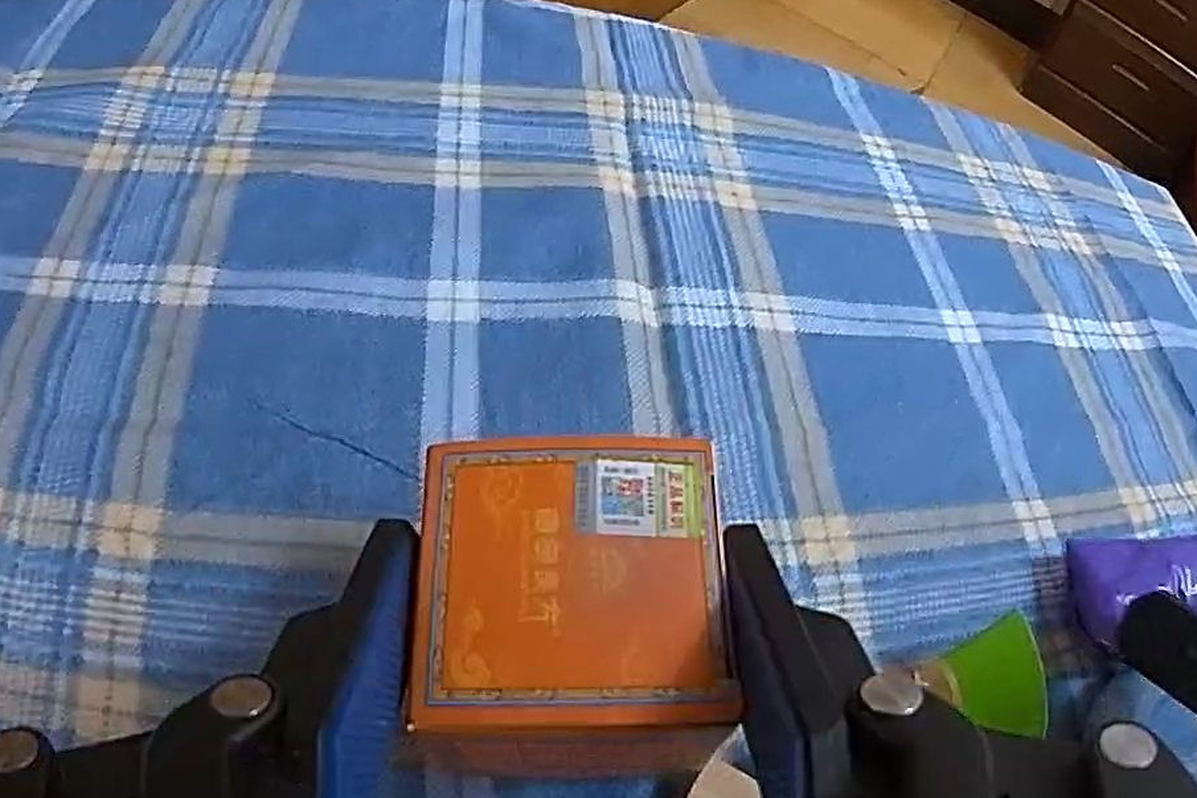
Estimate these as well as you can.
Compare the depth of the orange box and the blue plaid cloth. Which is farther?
blue plaid cloth
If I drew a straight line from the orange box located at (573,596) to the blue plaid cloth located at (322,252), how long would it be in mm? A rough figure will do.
128
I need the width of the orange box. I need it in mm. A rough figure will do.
41
